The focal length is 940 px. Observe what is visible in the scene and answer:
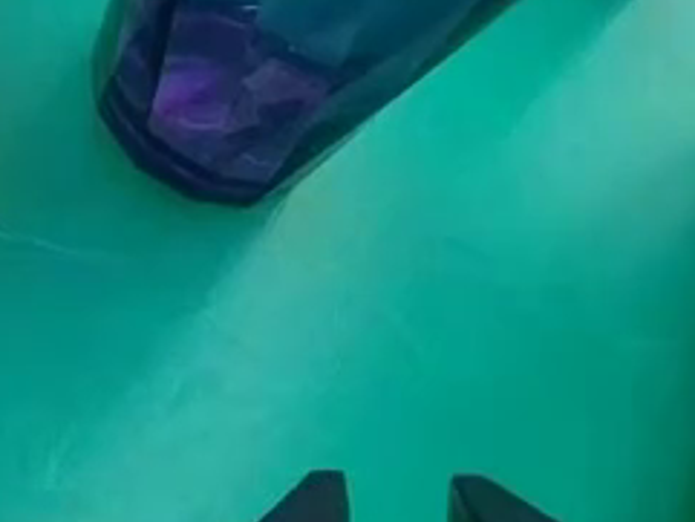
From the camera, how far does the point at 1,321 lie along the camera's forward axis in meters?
0.179

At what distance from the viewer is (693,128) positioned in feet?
1.151

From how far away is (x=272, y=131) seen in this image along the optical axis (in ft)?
0.652

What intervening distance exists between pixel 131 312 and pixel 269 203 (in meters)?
0.050

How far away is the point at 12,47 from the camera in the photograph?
0.206 meters

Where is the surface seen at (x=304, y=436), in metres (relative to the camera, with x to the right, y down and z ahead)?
(-0.010, 0.039, 0.205)

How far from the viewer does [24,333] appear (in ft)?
0.595

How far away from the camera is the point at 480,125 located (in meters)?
0.286

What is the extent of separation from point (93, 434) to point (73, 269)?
1.38 inches

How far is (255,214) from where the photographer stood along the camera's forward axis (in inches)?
8.88

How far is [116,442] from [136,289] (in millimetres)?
35

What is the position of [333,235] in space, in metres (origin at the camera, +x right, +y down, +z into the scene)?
(-0.004, -0.006, 0.234)

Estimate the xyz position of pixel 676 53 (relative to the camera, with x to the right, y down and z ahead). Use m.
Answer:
(0.125, -0.078, 0.369)

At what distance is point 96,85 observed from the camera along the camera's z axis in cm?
21.8

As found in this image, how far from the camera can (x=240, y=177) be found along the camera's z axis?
0.697 ft

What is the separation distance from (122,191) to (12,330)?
43mm
